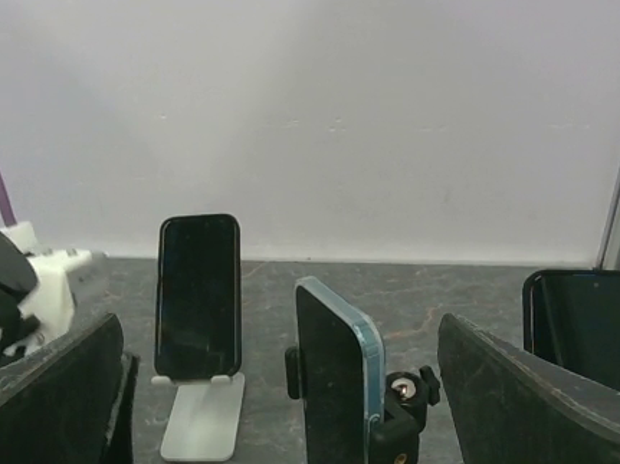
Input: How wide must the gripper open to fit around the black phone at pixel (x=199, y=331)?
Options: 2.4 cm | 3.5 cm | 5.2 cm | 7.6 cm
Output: 7.6 cm
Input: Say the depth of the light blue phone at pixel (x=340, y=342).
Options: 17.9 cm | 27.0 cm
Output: 27.0 cm
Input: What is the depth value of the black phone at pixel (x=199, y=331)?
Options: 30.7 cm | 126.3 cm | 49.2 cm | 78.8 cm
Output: 49.2 cm
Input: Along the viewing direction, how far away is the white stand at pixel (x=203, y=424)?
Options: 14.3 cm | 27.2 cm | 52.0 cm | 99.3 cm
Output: 52.0 cm
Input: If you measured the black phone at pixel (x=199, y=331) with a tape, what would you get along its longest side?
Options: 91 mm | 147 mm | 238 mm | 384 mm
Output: 147 mm
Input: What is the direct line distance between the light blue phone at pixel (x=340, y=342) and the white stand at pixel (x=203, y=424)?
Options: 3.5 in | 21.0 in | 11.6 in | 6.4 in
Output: 11.6 in
